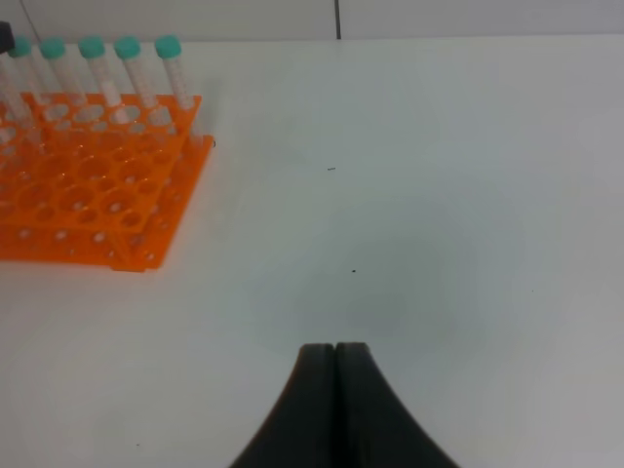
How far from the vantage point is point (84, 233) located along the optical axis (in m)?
0.464

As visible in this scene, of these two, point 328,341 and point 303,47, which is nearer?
point 328,341

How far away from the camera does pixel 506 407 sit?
1.291ft

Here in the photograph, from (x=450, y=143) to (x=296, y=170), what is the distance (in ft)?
0.490

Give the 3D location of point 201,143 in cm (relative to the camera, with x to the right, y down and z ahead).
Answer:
(-10.7, -8.7, 57.0)

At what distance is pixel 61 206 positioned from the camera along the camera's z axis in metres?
0.468

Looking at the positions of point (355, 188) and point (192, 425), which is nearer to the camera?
point (192, 425)

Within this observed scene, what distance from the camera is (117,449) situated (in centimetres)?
39.6

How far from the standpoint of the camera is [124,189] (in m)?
0.472

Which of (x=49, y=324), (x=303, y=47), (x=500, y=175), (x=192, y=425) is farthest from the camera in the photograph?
(x=303, y=47)

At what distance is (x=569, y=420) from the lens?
38.4 centimetres

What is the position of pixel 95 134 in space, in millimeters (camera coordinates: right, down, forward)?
(-195, -90, 534)

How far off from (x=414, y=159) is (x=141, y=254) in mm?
261

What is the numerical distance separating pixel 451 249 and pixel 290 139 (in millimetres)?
204

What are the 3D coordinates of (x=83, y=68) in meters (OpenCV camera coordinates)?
(-0.271, -0.196, 0.707)

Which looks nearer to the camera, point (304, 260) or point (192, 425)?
point (192, 425)

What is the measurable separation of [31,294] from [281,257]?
205 millimetres

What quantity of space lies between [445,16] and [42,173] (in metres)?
0.456

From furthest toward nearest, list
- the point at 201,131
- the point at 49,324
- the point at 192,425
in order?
the point at 201,131, the point at 49,324, the point at 192,425

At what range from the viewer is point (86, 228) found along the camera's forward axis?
446 mm

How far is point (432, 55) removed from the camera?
2.199ft

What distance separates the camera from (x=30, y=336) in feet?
1.510

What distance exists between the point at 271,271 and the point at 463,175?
19.8 centimetres
